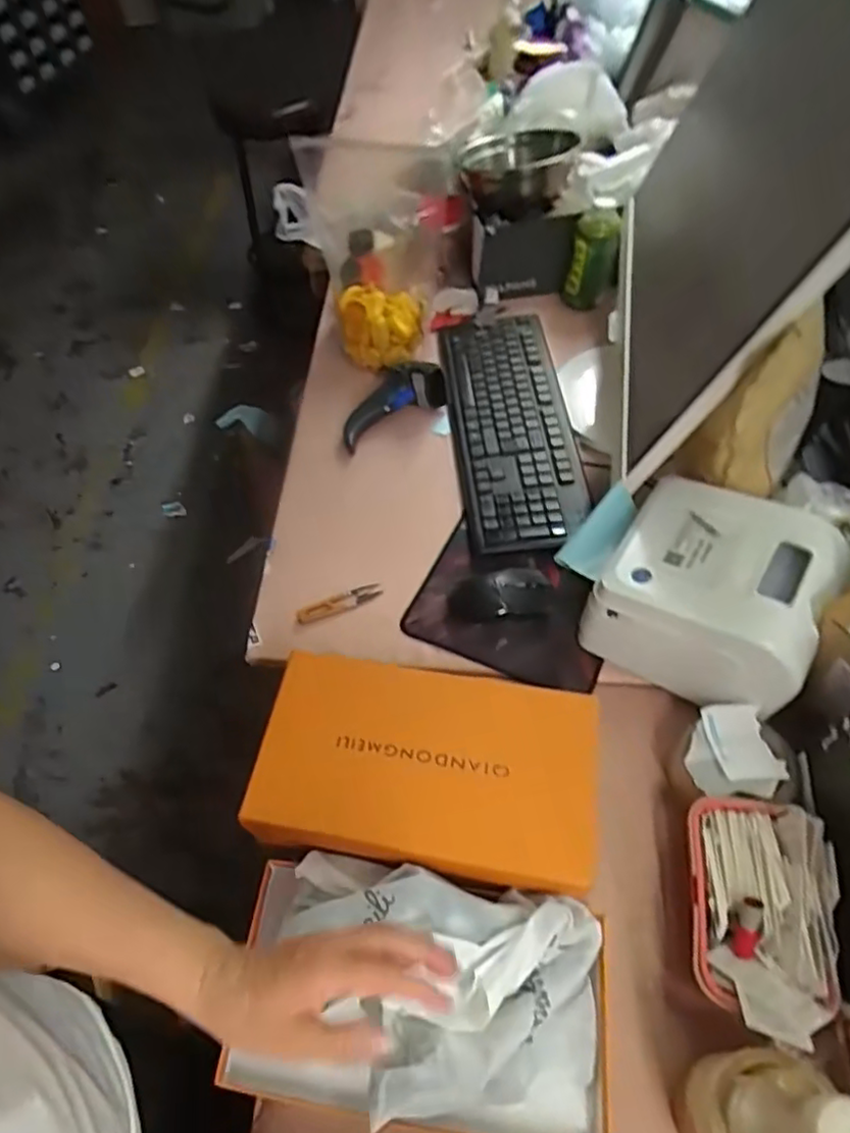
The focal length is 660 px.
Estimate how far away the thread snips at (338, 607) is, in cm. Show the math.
Endpoints: (295, 621), (382, 588)
Actual span ~ 10.7 cm
Span in pixels = sqrt((382 - 295)**2 + (621 - 588)**2) = 93 px
Distance from the camera = focal length * actual span / span in pixels = 660 * 10.7 / 93 = 75.9 cm
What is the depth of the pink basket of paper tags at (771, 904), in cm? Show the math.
Endpoints: (766, 802), (771, 1041)
Actual span ~ 18.9 cm
Span in pixels = sqrt((771 - 766)**2 + (1041 - 802)**2) = 239 px
Distance from the camera = focal length * actual span / span in pixels = 660 * 18.9 / 239 = 52.2 cm
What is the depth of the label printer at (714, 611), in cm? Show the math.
Endpoints: (601, 573), (816, 653)
Actual span ~ 22.5 cm
Span in pixels = sqrt((816 - 601)**2 + (653 - 573)**2) = 229 px
Distance from the camera = focal length * actual span / span in pixels = 660 * 22.5 / 229 = 64.8 cm
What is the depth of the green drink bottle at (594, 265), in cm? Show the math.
Endpoints: (605, 207), (581, 311)
Actual span ~ 15.7 cm
Span in pixels = sqrt((605 - 581)**2 + (311 - 207)**2) = 107 px
Distance from the camera = focal length * actual span / span in pixels = 660 * 15.7 / 107 = 96.8 cm
